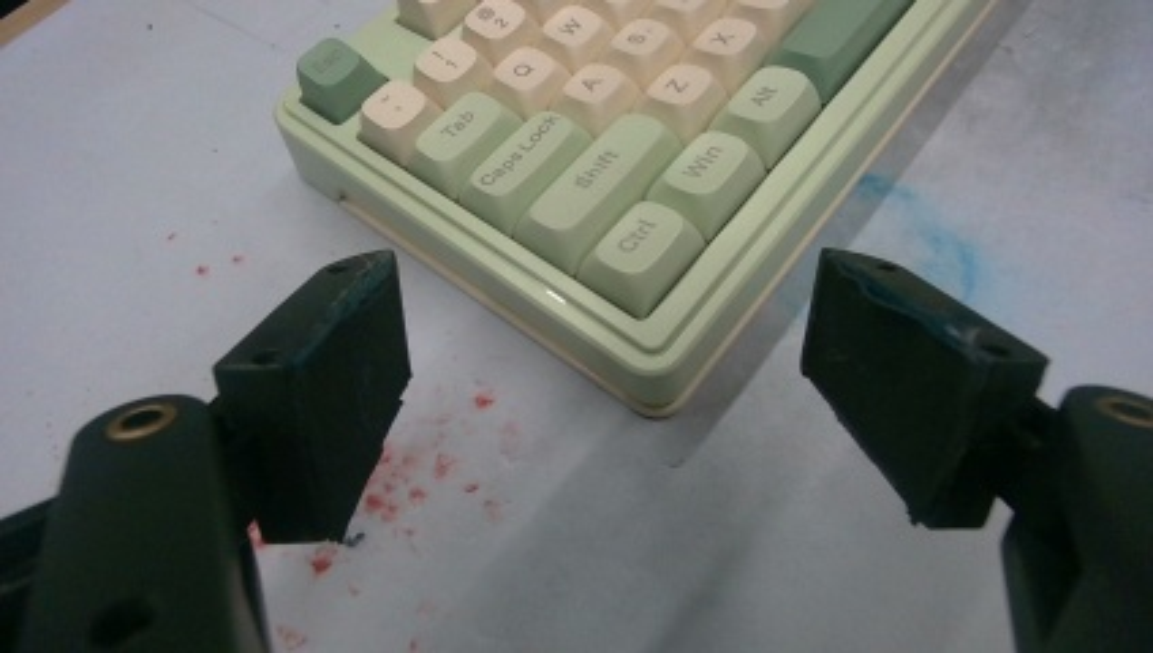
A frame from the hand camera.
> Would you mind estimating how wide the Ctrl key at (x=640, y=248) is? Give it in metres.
0.022 metres or so.
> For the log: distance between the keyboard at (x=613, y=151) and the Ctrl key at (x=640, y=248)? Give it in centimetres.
About 2.8 centimetres apart.
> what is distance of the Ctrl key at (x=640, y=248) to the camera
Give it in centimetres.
About 11.9 centimetres from the camera.
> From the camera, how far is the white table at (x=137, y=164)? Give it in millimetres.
Its depth is about 220 millimetres.
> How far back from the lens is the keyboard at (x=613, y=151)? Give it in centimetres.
The camera is 13.3 centimetres from the keyboard at (x=613, y=151).
